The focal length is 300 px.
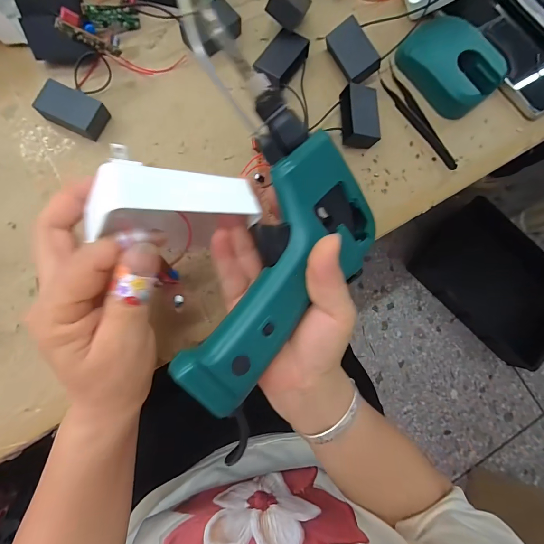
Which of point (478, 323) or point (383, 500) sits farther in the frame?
point (478, 323)

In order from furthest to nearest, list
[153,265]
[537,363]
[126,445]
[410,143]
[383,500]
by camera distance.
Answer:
[537,363] → [410,143] → [383,500] → [126,445] → [153,265]

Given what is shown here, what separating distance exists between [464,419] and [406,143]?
1.111 m

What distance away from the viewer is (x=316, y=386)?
0.202 meters

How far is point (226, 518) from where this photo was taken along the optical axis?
0.232 m

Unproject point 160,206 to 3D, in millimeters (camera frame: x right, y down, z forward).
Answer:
(-56, -33, 151)

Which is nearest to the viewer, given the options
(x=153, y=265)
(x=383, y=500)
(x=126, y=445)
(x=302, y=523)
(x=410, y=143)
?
(x=153, y=265)

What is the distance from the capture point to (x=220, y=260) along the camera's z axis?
0.624ft

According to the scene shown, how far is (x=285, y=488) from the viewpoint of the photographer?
0.269 metres

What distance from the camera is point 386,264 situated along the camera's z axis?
109.5 centimetres

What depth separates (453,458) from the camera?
1016 mm

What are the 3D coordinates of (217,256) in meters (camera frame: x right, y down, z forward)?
(-0.034, -0.010, 0.188)

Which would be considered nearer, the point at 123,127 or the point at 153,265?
the point at 153,265

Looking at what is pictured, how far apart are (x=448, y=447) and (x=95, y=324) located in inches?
48.57

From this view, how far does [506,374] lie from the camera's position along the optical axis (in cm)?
107.5

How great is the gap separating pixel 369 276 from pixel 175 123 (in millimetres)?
930

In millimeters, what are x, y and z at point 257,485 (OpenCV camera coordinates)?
(-13, 187, 265)

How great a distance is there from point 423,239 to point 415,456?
105.2 centimetres

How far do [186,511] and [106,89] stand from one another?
1.199ft

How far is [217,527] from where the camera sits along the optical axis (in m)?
0.226

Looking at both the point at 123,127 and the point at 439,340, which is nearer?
the point at 123,127

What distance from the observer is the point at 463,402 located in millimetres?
1048

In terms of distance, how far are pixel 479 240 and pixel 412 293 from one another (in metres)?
0.294
